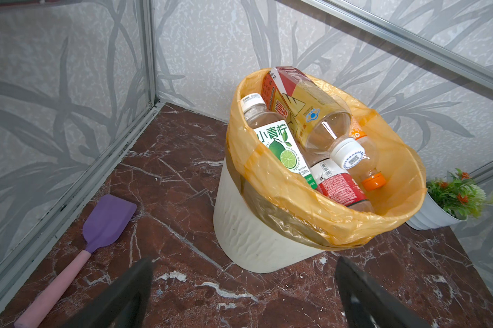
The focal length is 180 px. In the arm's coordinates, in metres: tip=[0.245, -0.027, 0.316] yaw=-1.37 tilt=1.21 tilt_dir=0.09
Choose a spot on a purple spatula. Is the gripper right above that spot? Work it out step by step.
Purple spatula: pixel (106, 222)
Spot straight below the gripper: (189, 319)
Offset right in the picture ≈ -0.182 m
Offset up in the picture ≈ 0.136 m
Picture right, in the arm's axes = (cos(yaw), sin(yaw)) = (cos(-1.37), sin(-1.37)) = (0.199, -0.980)
Picture up, in the arm's axes = (-sin(yaw), cos(yaw)) = (0.980, 0.199)
Move = offset right · picture right + offset up · picture up = -0.182 · (0.199, -0.980) + 0.136 · (0.980, 0.199) = (0.097, 0.205) m
Goal = tip + move = (0.245, -0.027) + (0.097, 0.205) = (0.342, 0.178) m
Length of the move = √(0.097² + 0.205²) = 0.227 m
Lined up (within 0.02 m)? 0.227 ≥ 0.02, so no
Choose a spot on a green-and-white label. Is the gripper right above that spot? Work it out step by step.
Green-and-white label: pixel (274, 134)
Spot straight below the gripper: (189, 319)
Offset right in the picture ≈ 0.054 m
Offset up in the picture ≈ 0.154 m
Picture right, in the arm's axes = (cos(yaw), sin(yaw)) = (cos(-1.37), sin(-1.37)) = (0.199, -0.980)
Picture up, in the arm's axes = (-sin(yaw), cos(yaw)) = (0.980, 0.199)
Move = offset right · picture right + offset up · picture up = 0.054 · (0.199, -0.980) + 0.154 · (0.980, 0.199) = (0.162, -0.022) m
Goal = tip + move = (0.245, -0.027) + (0.162, -0.022) = (0.407, -0.049) m
Length of the move = √(0.162² + (-0.022)²) = 0.163 m
Lined up (within 0.02 m)? 0.163 ≥ 0.02, so no
